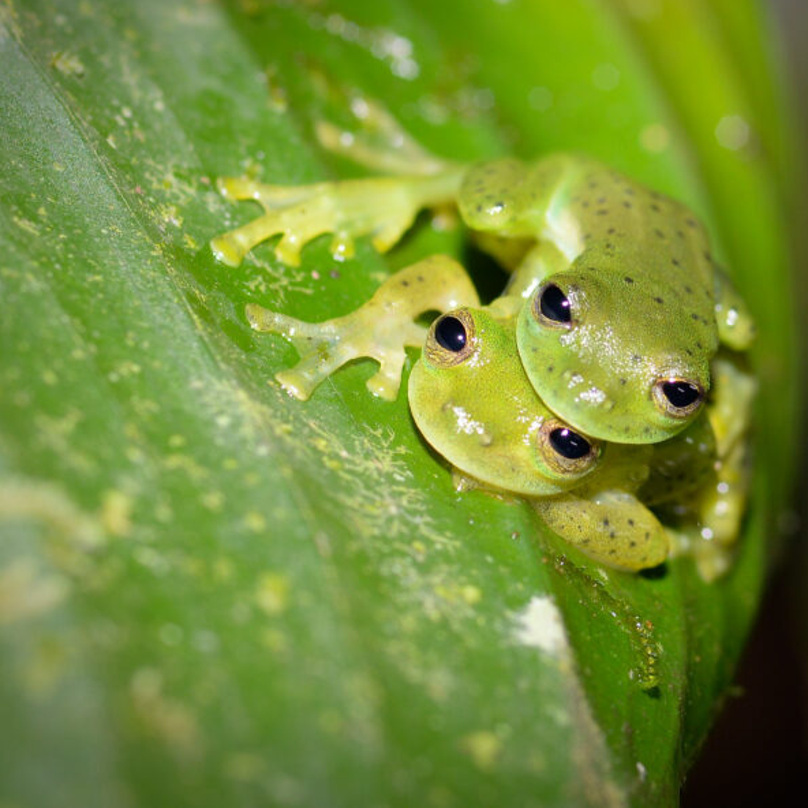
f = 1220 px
Q: Estimate depth: the frog pair at (543, 345). Round it.
A: 5 cm.
